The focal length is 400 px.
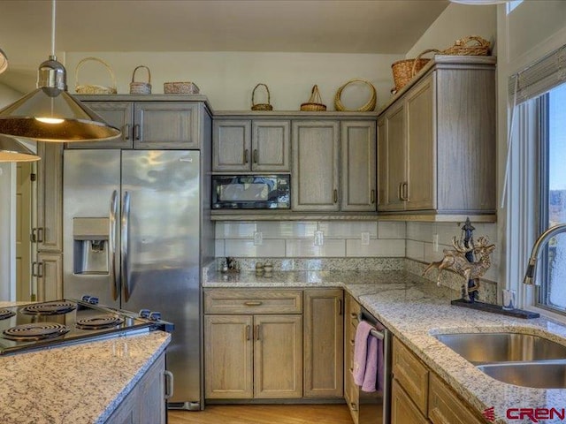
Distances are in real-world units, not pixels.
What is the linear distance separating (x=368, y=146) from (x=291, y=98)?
32.2 inches

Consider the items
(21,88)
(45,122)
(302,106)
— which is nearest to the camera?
(45,122)

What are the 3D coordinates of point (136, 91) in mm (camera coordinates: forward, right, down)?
(2871, -1058, -873)

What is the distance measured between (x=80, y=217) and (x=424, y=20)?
2.81 m

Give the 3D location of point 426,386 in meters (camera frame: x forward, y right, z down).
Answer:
(1.38, 0.50, 0.61)

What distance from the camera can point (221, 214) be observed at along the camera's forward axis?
3.11 m

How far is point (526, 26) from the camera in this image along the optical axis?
1.81 m

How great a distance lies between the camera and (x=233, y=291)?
282cm

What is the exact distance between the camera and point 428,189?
6.89 feet

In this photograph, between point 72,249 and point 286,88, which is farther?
point 286,88

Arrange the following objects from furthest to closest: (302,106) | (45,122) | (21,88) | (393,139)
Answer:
(21,88)
(302,106)
(393,139)
(45,122)

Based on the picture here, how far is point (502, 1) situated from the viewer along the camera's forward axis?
3.44 feet

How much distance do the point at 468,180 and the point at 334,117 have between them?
1.36 metres

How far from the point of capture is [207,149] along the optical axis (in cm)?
299

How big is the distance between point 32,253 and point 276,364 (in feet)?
12.2

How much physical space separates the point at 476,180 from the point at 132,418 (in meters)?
1.84

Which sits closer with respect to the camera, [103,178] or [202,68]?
[103,178]

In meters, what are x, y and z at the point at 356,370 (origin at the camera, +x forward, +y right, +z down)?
(2.07, 0.39, 0.83)

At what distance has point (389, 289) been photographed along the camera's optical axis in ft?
8.56

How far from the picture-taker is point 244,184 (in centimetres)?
308

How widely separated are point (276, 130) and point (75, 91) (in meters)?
1.58

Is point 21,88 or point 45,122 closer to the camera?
point 45,122

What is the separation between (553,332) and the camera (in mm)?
1525
